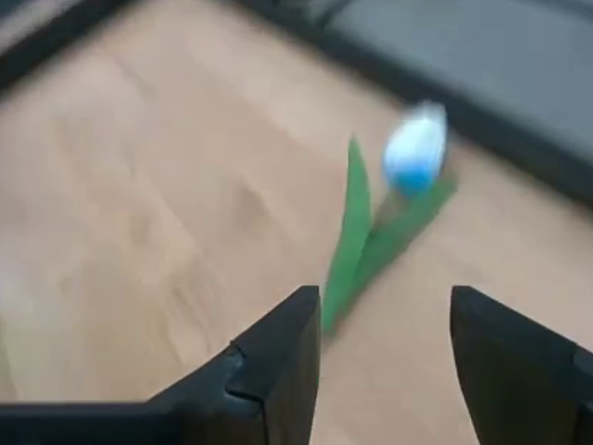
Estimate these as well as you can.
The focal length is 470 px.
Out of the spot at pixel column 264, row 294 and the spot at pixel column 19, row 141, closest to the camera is the spot at pixel column 264, row 294.
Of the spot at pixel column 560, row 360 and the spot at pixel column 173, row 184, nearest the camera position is the spot at pixel column 560, row 360.
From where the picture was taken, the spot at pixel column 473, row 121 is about 270 millimeters away.
